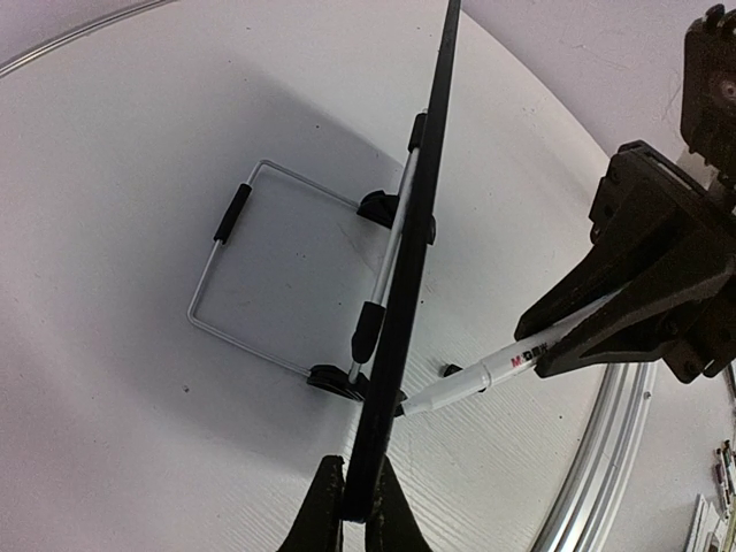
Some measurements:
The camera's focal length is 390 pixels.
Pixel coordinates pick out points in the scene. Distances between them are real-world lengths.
distance from the point at (642,466) to the point at (450,300) is roughly thirty-seven centimetres
distance from the point at (73,317) to the point at (657,383) is roughly sixty-nine centimetres
distance from the point at (385,409) to the point at (449,317) is roughly twenty-nine centimetres
Seen from the camera, of the point at (73,317) and the point at (642,466) the further one is the point at (642,466).
In the comparison between the point at (385,409) and the point at (396,21), the closer to the camera is the point at (385,409).
The image puts the point at (449,317) at a depth of thirty-five centimetres.
Comparing the point at (657,383) with the point at (450,300), the nearer to the camera is the point at (450,300).
